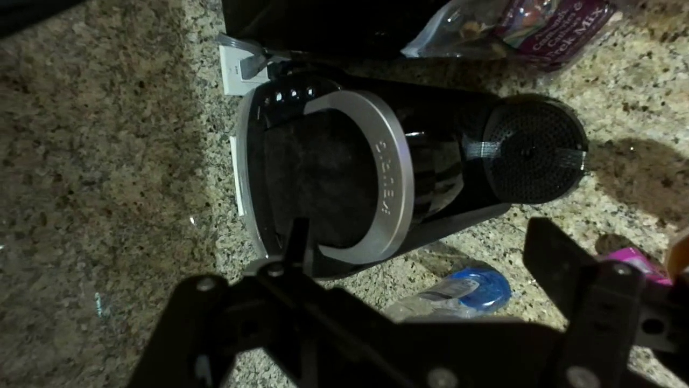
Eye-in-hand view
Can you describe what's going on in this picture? A camera looks down on a speckled stone counter where a black coffee machine with a silver curved handle stands. A bag of snack mix, something clear with a blue top and a bit of pink packaging are around it. Dark gripper parts reach in from the bottom of the view.
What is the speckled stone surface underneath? The coffee machine and the items around it.
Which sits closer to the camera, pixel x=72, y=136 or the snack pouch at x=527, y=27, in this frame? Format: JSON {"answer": "snack pouch at x=527, y=27"}
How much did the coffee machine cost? The photo can't tell me what the coffee machine cost.
